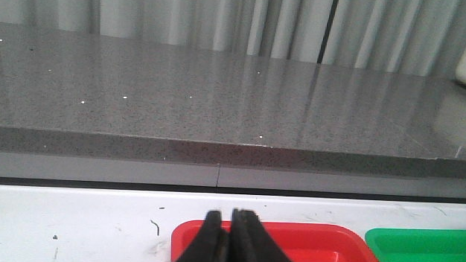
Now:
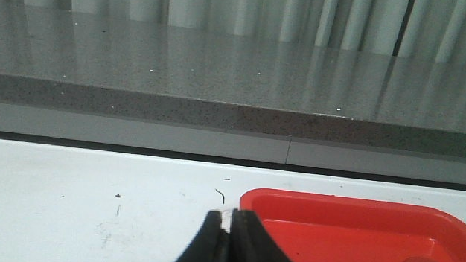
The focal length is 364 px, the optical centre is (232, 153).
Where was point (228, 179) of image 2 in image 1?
[162, 207]
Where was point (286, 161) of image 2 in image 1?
[216, 184]
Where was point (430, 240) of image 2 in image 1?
[335, 253]
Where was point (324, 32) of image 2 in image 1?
[255, 42]
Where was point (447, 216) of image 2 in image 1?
[348, 232]
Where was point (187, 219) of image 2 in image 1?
[124, 256]
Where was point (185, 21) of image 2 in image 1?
[118, 31]
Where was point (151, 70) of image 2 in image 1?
[83, 101]
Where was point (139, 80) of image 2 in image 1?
[71, 115]
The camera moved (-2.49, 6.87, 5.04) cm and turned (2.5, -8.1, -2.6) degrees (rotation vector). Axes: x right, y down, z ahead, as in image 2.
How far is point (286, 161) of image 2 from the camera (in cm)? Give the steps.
Same point in image 1: (216, 184)
Lens distortion: small
Without the rotation = (216, 184) rotated by (-2.5, 8.1, 2.6) degrees = (266, 201)
Shift in y = 201 − 161 = 40 px
Pixels from centre = 201 − 153 = 48 px
Depth = (focal length × move down − pixels from centre × move ahead) ÷ shift = (364 × 6.87 − 48 × 5.04) ÷ 40 = (2500.68 − 241.92) ÷ 40 = 2258.76 ÷ 40 = 56.5 cm
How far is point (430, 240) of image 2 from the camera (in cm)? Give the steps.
Same point in image 1: (335, 253)
Lens distortion: small
Without the rotation = (335, 253) rotated by (-2.5, 8.1, 2.6) degrees = (390, 282)
Shift in y = 282 − 240 = 42 px
Pixels from centre = 282 − 153 = 129 px
Depth = (focal length × move down − pixels from centre × move ahead) ÷ shift = (364 × 6.87 − 129 × 5.04) ÷ 42 = (2500.68 − 650.16) ÷ 42 = 1850.52 ÷ 42 = 44.1 cm
